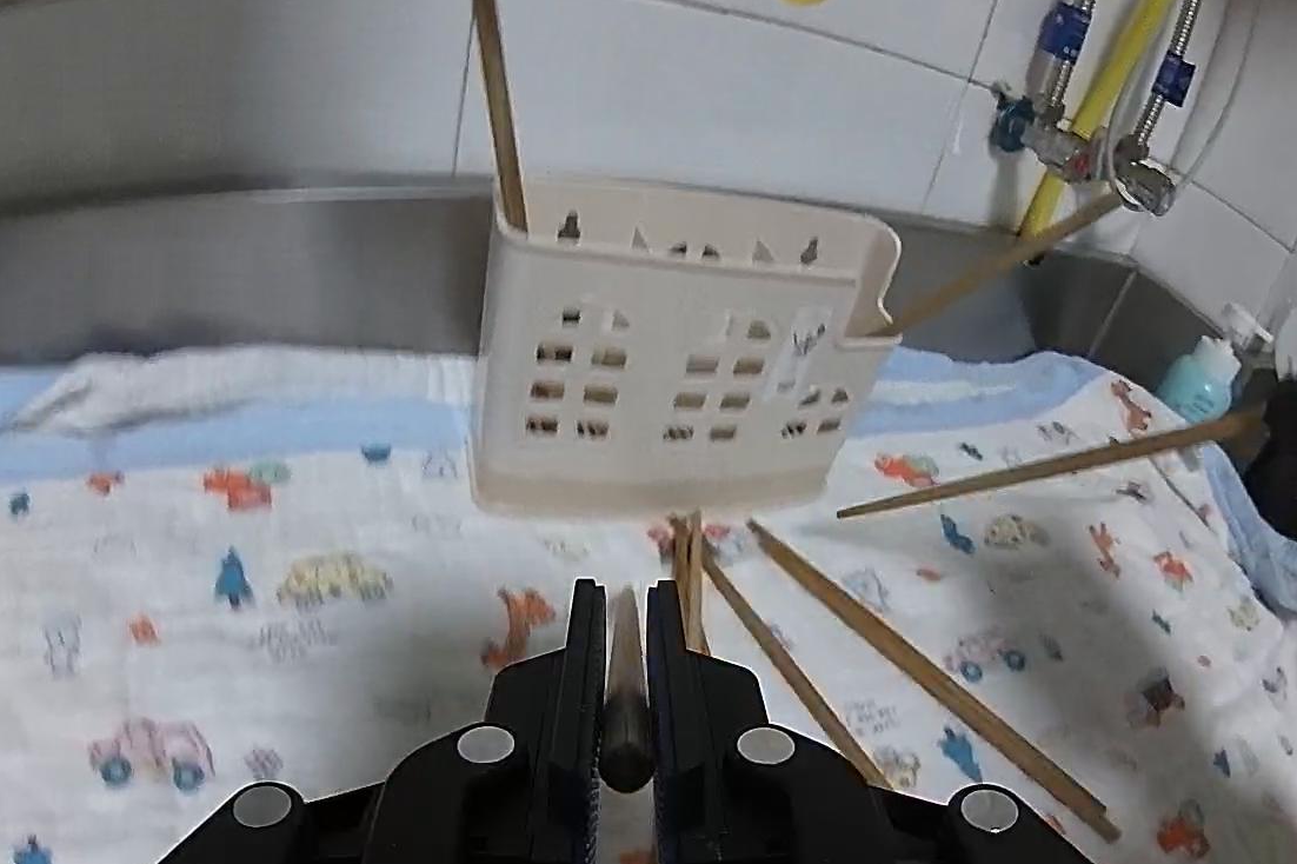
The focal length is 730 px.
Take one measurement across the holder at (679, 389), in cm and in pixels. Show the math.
True span ≈ 15.5 cm
Edges: (675, 511), (699, 192)
Span in pixels = sqrt((699 - 675)^2 + (511 - 192)^2) = 320 px
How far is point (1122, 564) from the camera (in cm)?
40.1
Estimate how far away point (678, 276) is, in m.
0.271
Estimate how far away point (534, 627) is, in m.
0.295
